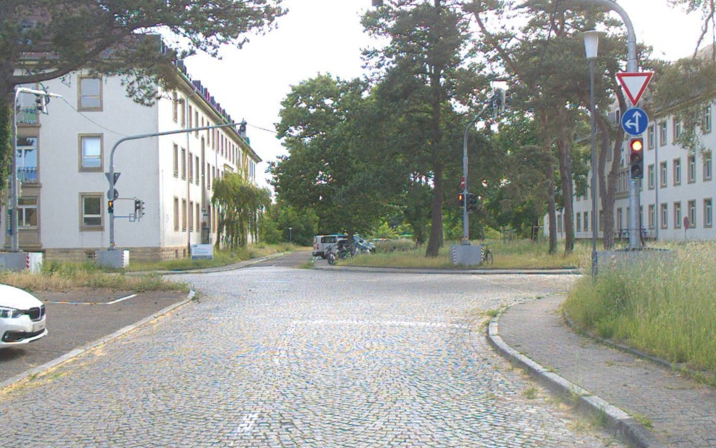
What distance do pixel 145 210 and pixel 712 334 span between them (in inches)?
1805

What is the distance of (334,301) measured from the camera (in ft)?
68.0

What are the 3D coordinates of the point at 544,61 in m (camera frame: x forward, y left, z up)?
(39.06, -8.53, 7.09)

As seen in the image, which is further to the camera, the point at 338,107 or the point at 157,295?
the point at 338,107

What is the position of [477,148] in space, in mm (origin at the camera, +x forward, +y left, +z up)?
(43700, -6164, 3679)

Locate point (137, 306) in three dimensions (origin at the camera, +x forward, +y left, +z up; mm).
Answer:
(20124, 5269, -1867)

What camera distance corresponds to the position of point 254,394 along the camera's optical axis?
8516 millimetres

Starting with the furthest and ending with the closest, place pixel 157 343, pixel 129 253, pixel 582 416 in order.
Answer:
pixel 129 253, pixel 157 343, pixel 582 416

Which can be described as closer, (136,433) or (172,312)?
(136,433)

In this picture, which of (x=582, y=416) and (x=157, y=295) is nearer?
(x=582, y=416)

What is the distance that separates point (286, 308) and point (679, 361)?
11.0m

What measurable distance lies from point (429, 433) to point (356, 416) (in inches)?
32.1

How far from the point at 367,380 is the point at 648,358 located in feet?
11.0

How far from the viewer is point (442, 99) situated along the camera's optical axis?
159 ft

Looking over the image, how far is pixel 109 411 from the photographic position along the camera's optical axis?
784 centimetres

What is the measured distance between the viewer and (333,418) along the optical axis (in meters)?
7.38

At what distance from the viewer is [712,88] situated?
2231 cm

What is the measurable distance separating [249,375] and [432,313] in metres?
8.61

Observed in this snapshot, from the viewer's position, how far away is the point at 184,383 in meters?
9.13

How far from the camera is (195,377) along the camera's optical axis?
9544 mm

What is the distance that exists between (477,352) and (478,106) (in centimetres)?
3045

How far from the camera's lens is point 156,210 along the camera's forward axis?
5181cm

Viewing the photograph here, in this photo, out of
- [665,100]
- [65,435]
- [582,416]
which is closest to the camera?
[65,435]
